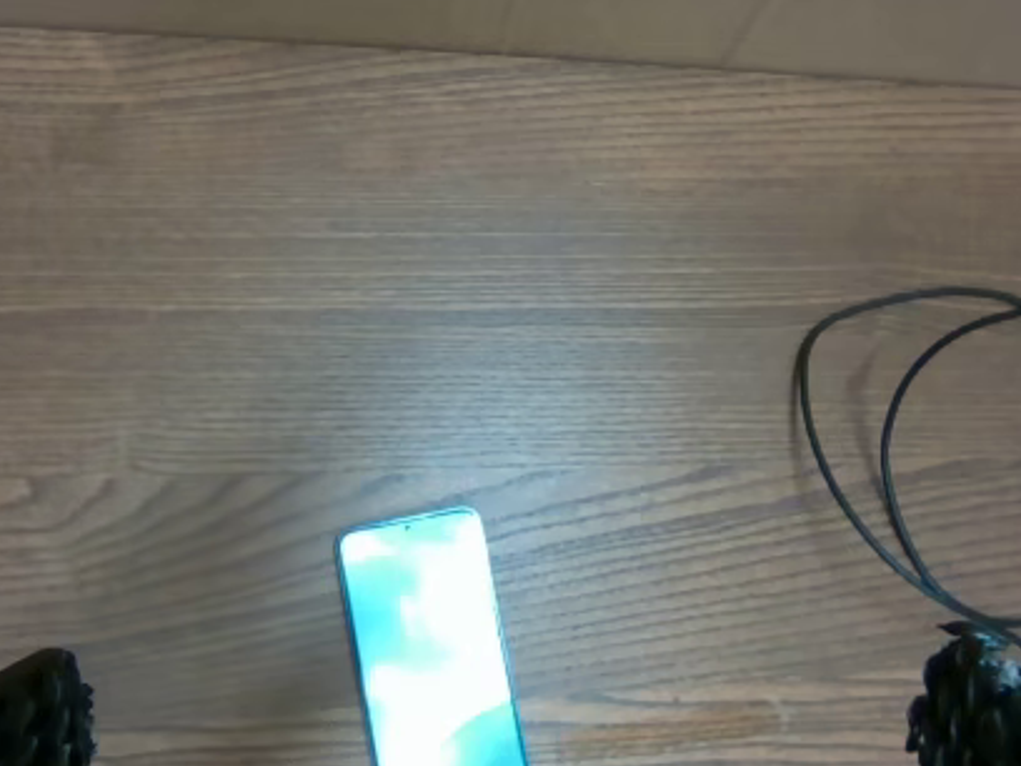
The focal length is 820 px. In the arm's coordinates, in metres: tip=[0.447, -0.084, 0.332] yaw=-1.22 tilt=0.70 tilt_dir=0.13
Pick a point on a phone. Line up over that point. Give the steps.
Phone: at (416, 564)
Going straight down, the gripper lands at: (357, 613)
Error right in the picture: about 0.030 m
Error up in the picture: about 0.025 m
Picture right, in the arm's axes = (cos(yaw), sin(yaw)) = (cos(-1.22), sin(-1.22)) = (0.344, -0.939)
Picture up, in the arm's axes = (-sin(yaw), cos(yaw)) = (0.939, 0.344)
Move = error right * picture right + error up * picture up = 0.030 * (0.344, -0.939) + 0.025 * (0.939, 0.344) = (0.034, -0.020) m
Target = tip + move = (0.447, -0.084) + (0.034, -0.020) = (0.481, -0.104) m
Distance to move = sqrt(0.034^2 + (-0.020)^2) = 0.039 m
Lined up before the move (within 0.02 m)? 0.039 >= 0.02, so no
